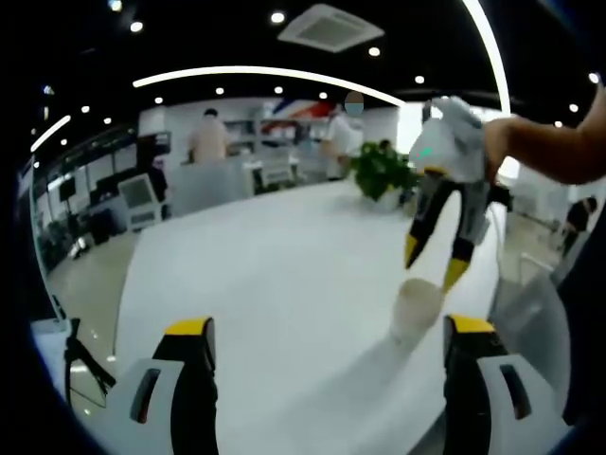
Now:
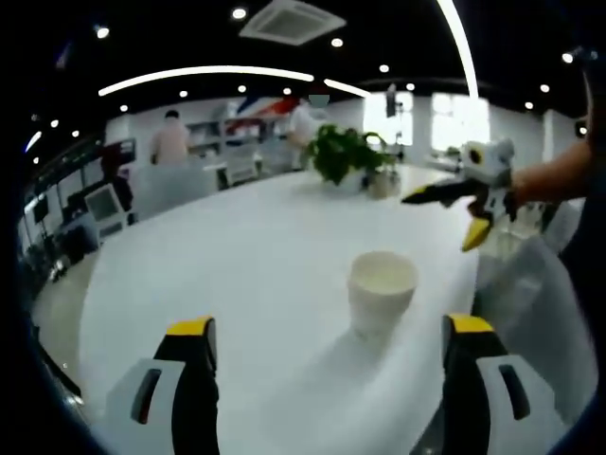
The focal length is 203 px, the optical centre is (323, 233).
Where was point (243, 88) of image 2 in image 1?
[280, 90]
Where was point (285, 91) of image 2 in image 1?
[321, 95]
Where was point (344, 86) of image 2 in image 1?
[379, 94]
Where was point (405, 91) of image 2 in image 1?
[440, 103]
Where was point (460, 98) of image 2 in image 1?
[493, 112]
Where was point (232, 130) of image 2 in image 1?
[267, 130]
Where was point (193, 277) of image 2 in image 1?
[245, 278]
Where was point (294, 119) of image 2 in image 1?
[332, 129]
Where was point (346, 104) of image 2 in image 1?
[380, 112]
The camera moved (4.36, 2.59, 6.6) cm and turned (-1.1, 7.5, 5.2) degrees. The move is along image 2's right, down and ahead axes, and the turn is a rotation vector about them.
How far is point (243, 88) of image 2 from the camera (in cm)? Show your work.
Match in image 1: (280, 90)
Lens distortion: too large to triangulate
Depth: about 415.9 cm
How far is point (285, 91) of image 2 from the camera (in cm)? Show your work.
Match in image 1: (321, 95)
Lens distortion: too large to triangulate
Depth: about 509.5 cm
